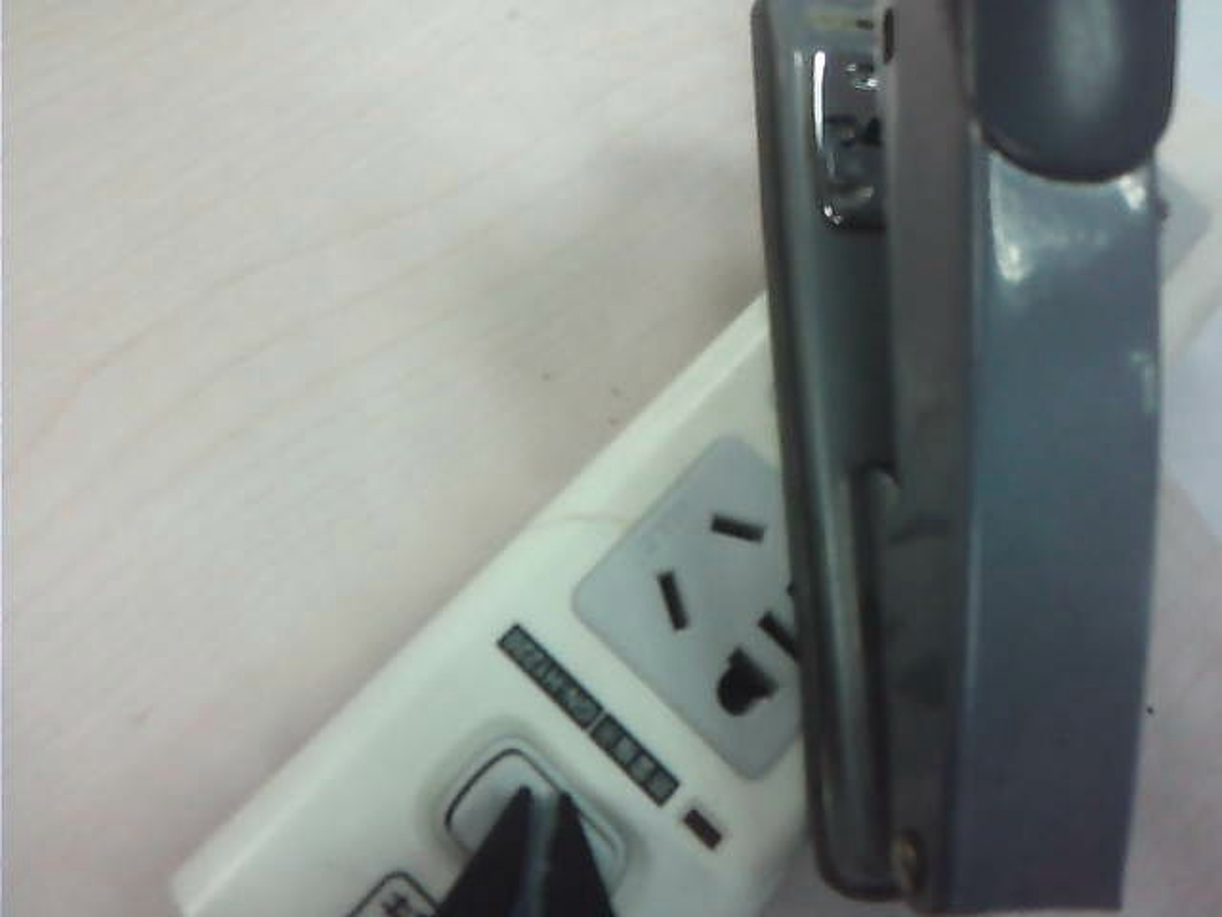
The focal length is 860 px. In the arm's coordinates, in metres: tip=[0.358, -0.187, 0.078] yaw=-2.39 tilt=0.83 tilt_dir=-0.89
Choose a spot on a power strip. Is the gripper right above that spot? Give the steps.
Power strip: pixel (478, 707)
Going straight down, the gripper lands at: (543, 802)
Offset right in the image ~ -0.008 m
Offset up in the image ~ 0.010 m
Image right, in the arm's axes = (cos(yaw), sin(yaw)) = (cos(-2.39), sin(-2.39)) = (-0.731, -0.683)
Image up, in the arm's axes = (-sin(yaw), cos(yaw)) = (0.683, -0.731)
Move = offset right * image right + offset up * image up = -0.008 * (-0.731, -0.683) + 0.010 * (0.683, -0.731) = (0.013, -0.002) m
Target = tip + move = (0.358, -0.187) + (0.013, -0.002) = (0.371, -0.189) m
Length of the move = sqrt(0.013**2 + (-0.002)**2) = 0.013 m
Lined up (within 0.02 m)? 0.013 < 0.02, so yes
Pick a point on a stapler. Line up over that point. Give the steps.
Stapler: pixel (976, 440)
Going straight down, the gripper lands at: (543, 802)
Offset right in the image ~ 0.041 m
Offset up in the image ~ 0.035 m
Image right, in the arm's axes = (cos(yaw), sin(yaw)) = (cos(-2.39), sin(-2.39)) = (-0.731, -0.683)
Image up, in the arm's axes = (-sin(yaw), cos(yaw)) = (0.683, -0.731)
Move = offset right * image right + offset up * image up = 0.041 * (-0.731, -0.683) + 0.035 * (0.683, -0.731) = (-0.006, -0.054) m
Target = tip + move = (0.358, -0.187) + (-0.006, -0.054) = (0.352, -0.241) m
Length of the move = sqrt((-0.006)**2 + (-0.054)**2) = 0.054 m
Lined up to begin with (within 0.02 m)? 0.054 >= 0.02, so no
